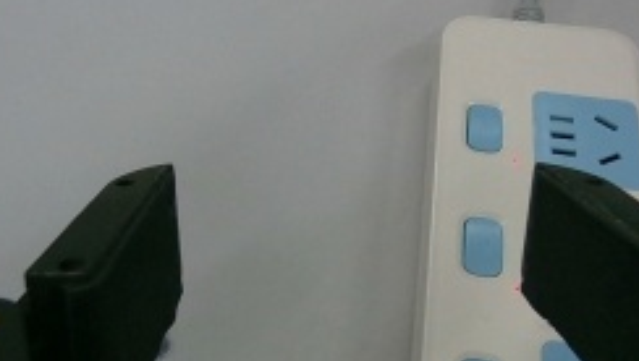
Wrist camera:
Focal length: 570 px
What's the depth of the strip at x=488, y=241 in this frame?
Options: 0.24 m | 0.34 m | 0.17 m
0.17 m
Give the depth of the spot at x=346, y=87 relative to the camera.
Options: 0.49 m | 0.23 m | 0.34 m
0.23 m
What's the depth of the spot at x=624, y=134 in this frame?
Options: 0.11 m | 0.19 m
0.19 m
